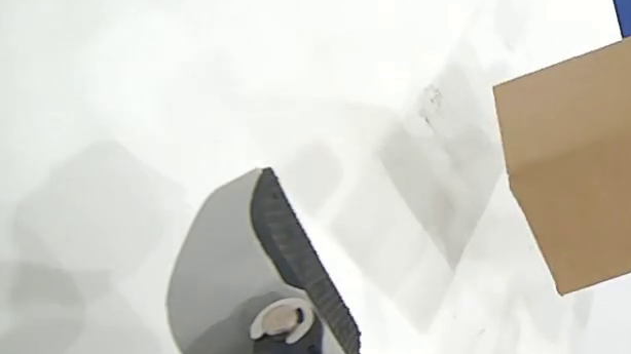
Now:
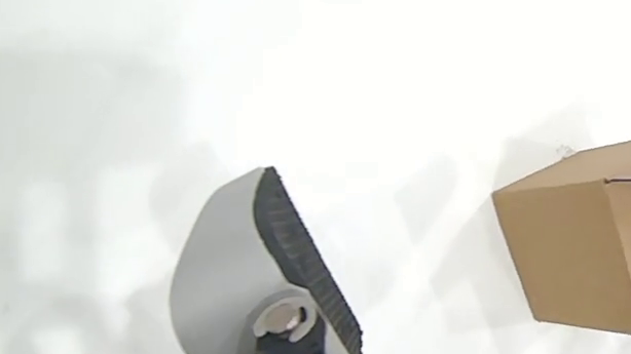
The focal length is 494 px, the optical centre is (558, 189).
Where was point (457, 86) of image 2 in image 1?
out of view
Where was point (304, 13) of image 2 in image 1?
out of view
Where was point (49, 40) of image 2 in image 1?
out of view
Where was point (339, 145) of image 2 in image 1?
out of view
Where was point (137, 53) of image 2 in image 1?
out of view
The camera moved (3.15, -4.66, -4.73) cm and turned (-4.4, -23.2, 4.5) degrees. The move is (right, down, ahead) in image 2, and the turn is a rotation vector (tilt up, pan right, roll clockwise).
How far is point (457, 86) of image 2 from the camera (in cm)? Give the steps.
In image 1: out of view, so can't triangulate
Depth ≈ 26.0 cm
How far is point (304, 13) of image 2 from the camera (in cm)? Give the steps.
In image 1: out of view, so can't triangulate
Depth ≈ 20.8 cm
